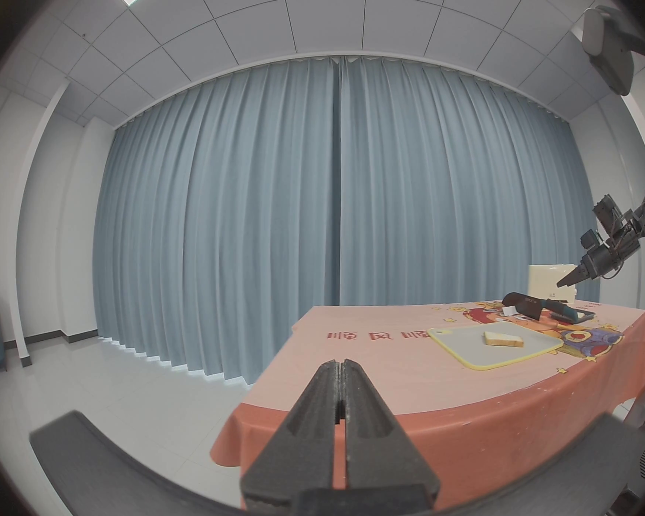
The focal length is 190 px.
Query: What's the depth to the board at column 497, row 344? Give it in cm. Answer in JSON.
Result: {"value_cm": 25.3}
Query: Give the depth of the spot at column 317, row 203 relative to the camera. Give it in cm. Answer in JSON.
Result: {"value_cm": 122.3}
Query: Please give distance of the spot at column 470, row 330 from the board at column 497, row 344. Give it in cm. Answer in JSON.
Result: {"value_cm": 10.0}
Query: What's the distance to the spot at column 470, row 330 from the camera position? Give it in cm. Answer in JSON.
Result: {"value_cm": 35.1}
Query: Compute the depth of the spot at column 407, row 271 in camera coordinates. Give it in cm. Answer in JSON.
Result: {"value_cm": 114.8}
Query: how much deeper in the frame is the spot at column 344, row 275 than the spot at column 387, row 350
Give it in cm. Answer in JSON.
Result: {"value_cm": 85.1}
